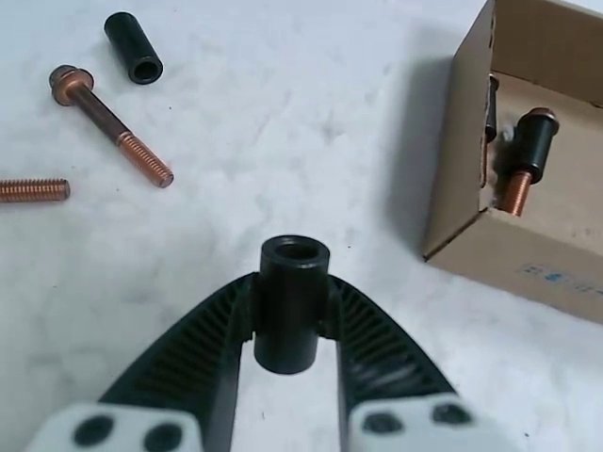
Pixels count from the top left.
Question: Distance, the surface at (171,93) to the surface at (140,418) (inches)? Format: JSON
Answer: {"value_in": 7.3}

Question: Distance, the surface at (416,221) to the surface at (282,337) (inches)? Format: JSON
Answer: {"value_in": 4.3}

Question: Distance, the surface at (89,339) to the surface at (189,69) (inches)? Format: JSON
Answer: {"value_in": 5.8}

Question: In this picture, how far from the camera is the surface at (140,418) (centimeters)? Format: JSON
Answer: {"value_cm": 7.6}

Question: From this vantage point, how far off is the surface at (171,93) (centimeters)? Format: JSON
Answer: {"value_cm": 22.5}

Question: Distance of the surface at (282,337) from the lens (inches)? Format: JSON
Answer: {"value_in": 4.9}

